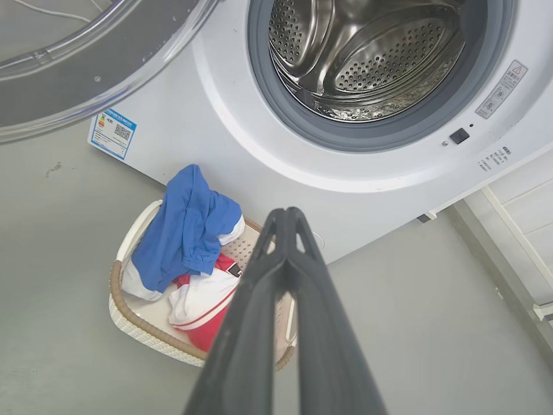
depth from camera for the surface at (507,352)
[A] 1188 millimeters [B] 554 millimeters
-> [A] 1188 millimeters
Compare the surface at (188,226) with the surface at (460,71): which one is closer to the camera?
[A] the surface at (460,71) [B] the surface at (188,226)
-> [A] the surface at (460,71)
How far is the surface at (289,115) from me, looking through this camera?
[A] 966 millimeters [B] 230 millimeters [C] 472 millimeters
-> [C] 472 millimeters
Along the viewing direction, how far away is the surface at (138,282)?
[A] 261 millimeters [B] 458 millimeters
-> [B] 458 millimeters
